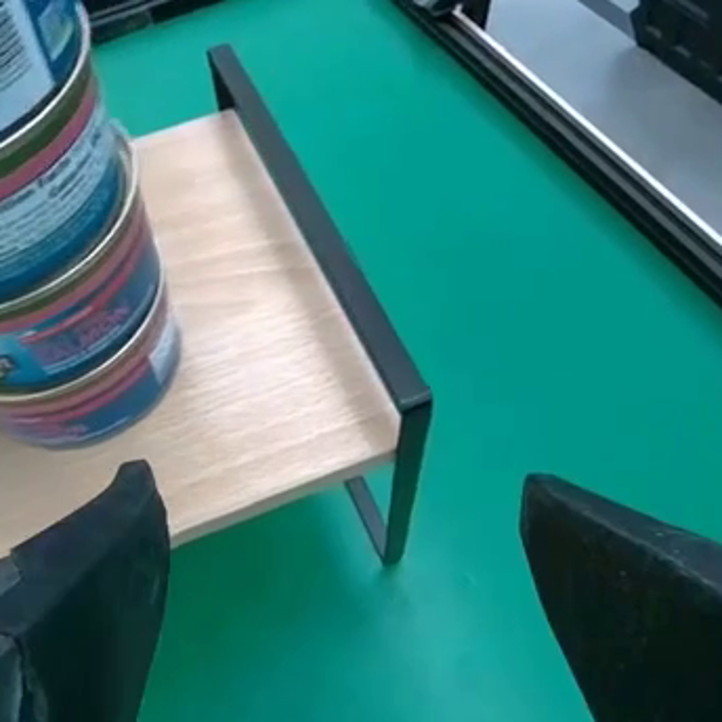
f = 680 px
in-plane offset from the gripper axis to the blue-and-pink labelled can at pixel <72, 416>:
Left by 0.083m, down by 0.035m.
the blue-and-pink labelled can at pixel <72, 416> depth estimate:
0.227m.
